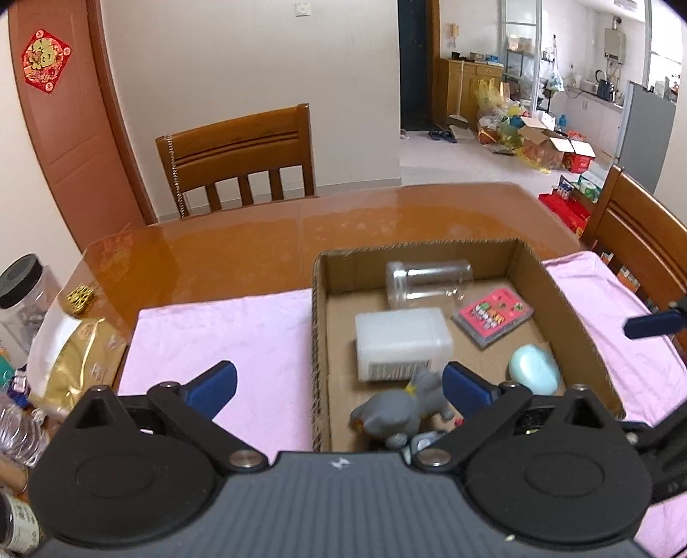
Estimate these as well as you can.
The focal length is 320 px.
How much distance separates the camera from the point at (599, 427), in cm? about 6.3 centimeters
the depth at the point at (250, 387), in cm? about 30.6 centimeters
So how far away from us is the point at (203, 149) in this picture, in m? about 0.679 meters
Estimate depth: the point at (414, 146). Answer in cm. about 286.0 centimeters
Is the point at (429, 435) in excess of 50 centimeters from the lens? no
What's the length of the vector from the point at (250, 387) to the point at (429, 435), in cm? about 17.9 centimeters
